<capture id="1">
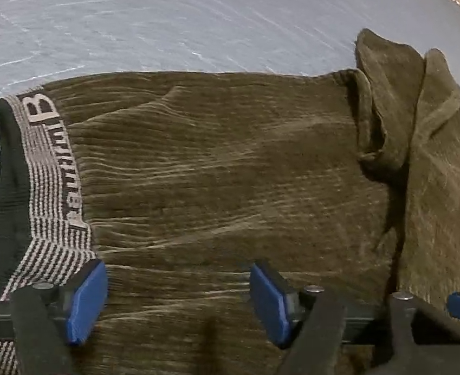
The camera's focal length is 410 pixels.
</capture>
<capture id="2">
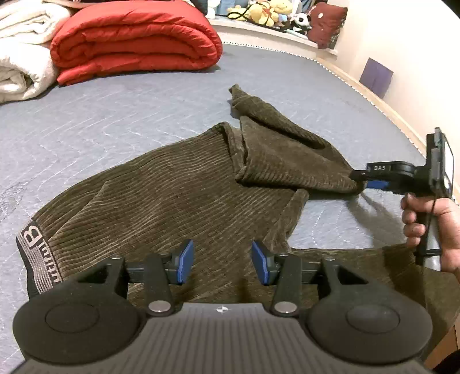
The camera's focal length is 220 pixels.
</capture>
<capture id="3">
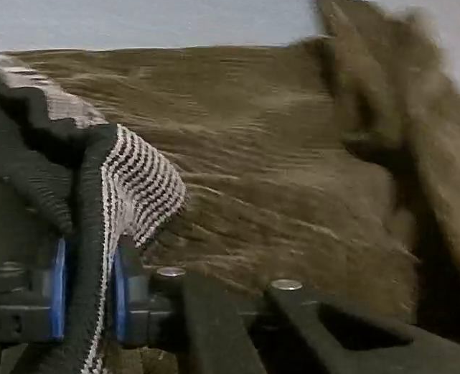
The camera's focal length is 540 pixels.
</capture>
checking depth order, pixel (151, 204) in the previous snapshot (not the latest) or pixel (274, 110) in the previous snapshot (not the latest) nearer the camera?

pixel (151, 204) in the previous snapshot (not the latest)

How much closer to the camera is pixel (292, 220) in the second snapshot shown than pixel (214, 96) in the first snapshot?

0.096 meters

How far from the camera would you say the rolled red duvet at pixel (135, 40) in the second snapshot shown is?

around 0.519 meters

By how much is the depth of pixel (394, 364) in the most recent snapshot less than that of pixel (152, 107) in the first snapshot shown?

0.260 meters

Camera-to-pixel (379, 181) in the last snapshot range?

around 0.412 meters

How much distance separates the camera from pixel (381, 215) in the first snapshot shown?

around 0.368 meters

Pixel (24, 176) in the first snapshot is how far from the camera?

around 0.246 meters

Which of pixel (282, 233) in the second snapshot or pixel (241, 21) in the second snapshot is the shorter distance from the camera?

pixel (282, 233) in the second snapshot

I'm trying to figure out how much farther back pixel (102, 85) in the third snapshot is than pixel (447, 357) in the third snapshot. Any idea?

around 0.258 meters

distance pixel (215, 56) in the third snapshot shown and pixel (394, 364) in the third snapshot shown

around 0.383 meters

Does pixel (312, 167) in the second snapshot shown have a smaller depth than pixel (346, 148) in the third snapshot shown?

yes

